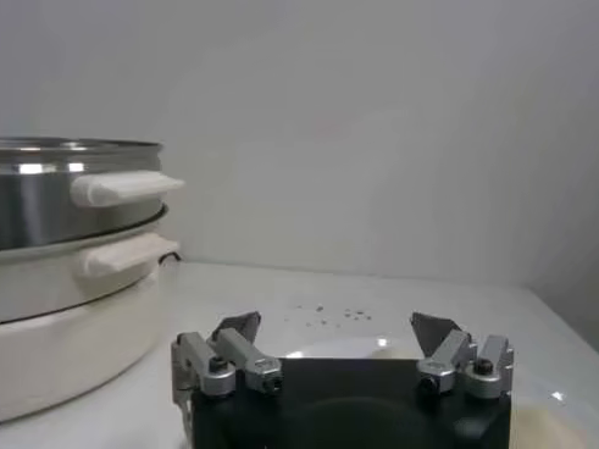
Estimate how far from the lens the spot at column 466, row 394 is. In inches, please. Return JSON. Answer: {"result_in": 5.7}
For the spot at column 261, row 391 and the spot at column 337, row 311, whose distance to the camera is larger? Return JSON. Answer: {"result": "spot at column 337, row 311"}
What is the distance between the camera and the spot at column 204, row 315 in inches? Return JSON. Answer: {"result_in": 21.2}
